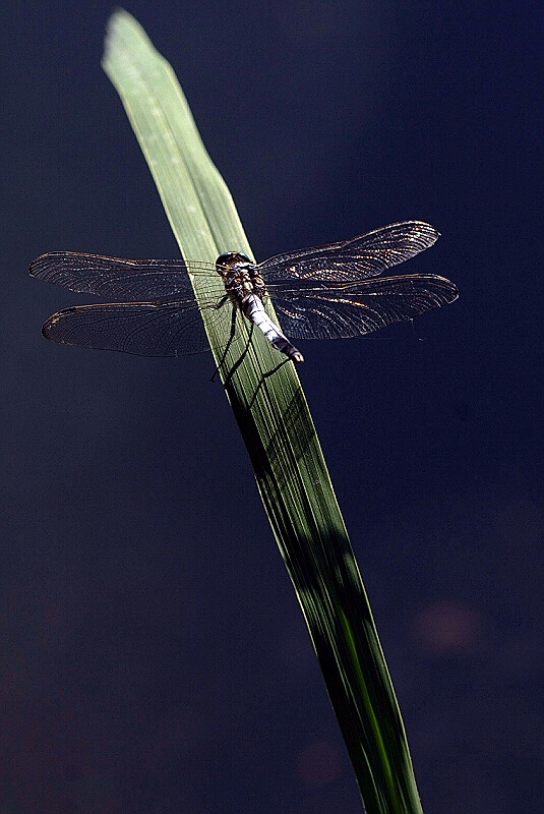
what is distance between the dragonfly at <246, 291> and the surface at <297, 429>
In meters, please. Roughly is fine.
As the crow flies, the dragonfly at <246, 291> to the surface at <297, 429> is 0.03 meters.
what is distance between the surface at <322, 302> and the surface at <202, 252>
In meters, please. Roughly is fine.
As the crow flies, the surface at <322, 302> to the surface at <202, 252> is 0.02 meters.
Please report the distance between the lens and the dragonfly at <246, 291>. In meters, please. Roughly is fine.
The depth of the dragonfly at <246, 291> is 0.15 meters.
From where this photo was taken, how far away is the surface at <322, 302>? In meters, please. Roughly is fine.
From the lens, the surface at <322, 302> is about 0.16 meters away.
i need the depth for the surface at <314, 558>
In meters, please. Roughly is fine.
Seen from the camera, the surface at <314, 558> lies at a depth of 0.13 meters.
